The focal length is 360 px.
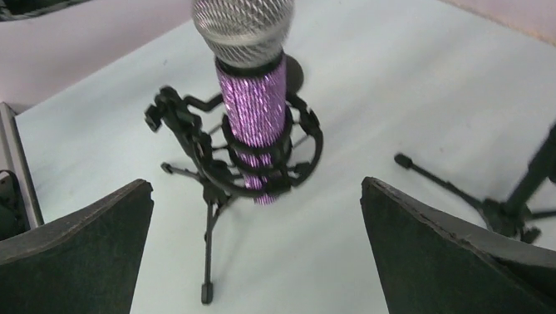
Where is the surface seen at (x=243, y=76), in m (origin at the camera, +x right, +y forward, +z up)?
(-0.019, 0.191, 0.043)

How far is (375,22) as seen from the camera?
60.5 centimetres

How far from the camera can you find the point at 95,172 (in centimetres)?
50.4

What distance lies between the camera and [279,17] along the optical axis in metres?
0.164

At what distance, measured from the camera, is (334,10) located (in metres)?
0.642

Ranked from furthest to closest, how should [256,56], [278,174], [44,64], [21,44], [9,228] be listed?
[44,64] > [21,44] > [9,228] > [278,174] > [256,56]

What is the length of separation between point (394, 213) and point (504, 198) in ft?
1.126

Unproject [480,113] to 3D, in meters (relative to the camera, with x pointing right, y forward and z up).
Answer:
(0.256, 0.463, 0.056)

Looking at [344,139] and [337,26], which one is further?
[337,26]

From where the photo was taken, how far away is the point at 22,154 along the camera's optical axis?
551 mm

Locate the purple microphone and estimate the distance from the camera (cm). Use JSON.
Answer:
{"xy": [252, 119], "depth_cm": 22.6}

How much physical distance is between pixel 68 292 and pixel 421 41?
0.588 metres

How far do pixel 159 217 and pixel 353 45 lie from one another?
395 mm

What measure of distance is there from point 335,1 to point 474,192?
1.408 ft

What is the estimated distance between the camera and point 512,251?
77mm

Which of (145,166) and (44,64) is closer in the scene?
(145,166)

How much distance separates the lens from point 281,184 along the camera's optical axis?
25.7 cm

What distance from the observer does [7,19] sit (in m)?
0.182
